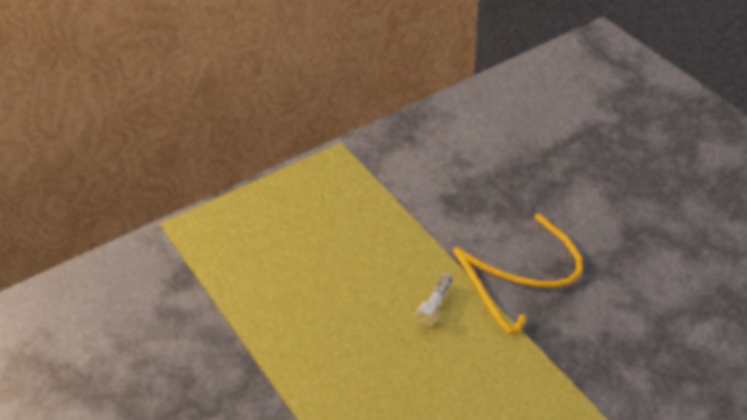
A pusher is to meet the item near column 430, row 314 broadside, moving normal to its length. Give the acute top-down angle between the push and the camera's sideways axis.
27 deg

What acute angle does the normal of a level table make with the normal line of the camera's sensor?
44 deg

